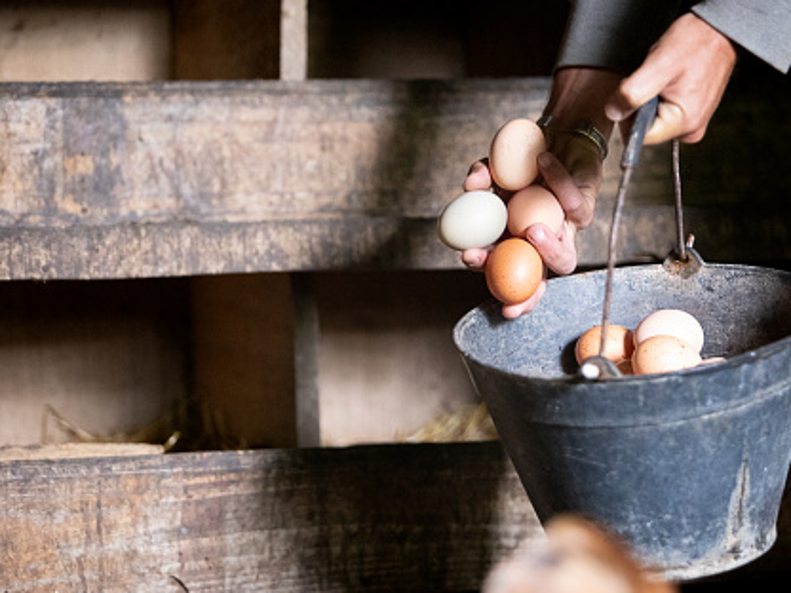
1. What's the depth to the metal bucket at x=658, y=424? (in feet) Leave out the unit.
3.4
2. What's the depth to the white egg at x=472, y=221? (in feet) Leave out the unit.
4.0
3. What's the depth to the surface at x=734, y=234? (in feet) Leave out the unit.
4.9
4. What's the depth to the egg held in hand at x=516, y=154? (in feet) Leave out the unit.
4.0
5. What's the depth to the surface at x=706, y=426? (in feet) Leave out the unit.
3.4
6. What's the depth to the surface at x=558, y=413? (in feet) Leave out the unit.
3.4
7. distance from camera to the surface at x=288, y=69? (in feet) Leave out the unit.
4.9
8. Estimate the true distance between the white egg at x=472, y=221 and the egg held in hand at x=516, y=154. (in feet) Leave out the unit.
0.2
